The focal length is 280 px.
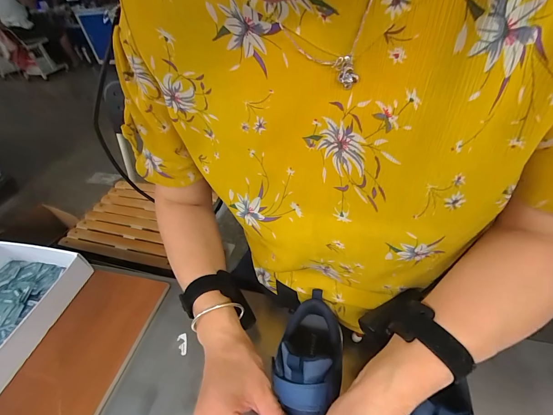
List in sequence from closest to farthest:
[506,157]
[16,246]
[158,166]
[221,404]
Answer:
[506,157], [221,404], [158,166], [16,246]

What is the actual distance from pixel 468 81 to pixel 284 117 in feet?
0.373

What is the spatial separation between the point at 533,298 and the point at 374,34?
0.715ft

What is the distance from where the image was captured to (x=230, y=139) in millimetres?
247

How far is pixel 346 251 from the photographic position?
0.793 feet

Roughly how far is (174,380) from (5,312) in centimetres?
29.9

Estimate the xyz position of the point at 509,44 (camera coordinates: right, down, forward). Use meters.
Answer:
(0.113, -0.079, 0.135)

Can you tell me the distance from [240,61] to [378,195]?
5.49 inches

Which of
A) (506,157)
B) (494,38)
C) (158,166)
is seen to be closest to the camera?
(494,38)

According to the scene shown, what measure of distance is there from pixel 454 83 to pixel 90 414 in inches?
19.13

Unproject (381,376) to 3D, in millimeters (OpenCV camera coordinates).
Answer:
(81, 131, 217)

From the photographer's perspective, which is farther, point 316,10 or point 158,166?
point 158,166

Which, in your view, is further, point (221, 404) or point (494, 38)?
point (221, 404)

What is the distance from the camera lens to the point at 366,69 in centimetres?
17.1

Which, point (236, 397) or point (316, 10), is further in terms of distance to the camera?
point (236, 397)

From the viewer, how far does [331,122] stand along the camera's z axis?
19.5cm

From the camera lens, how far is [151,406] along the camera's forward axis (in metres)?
0.341

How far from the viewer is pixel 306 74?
18.8 cm

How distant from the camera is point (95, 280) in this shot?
47.9 centimetres

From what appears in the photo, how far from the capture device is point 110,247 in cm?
80.9

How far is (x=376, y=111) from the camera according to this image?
176 millimetres

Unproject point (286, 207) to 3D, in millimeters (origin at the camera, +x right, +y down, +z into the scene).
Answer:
(9, 0, 239)
